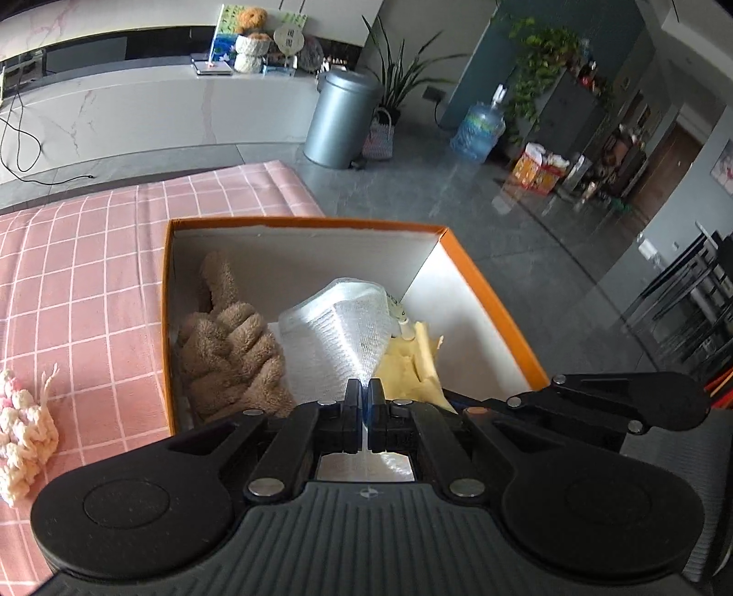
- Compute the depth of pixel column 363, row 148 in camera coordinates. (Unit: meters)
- Approximately 1.420 m.
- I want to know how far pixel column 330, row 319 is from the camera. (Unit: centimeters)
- Estimated at 14.6 cm.
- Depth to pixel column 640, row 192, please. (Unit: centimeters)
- 350.3 cm from the camera.
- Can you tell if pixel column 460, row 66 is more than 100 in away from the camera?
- Nope.
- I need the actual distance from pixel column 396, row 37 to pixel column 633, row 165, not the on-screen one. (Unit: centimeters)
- They're about 387.5 cm apart.
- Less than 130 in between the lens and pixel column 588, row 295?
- Yep.
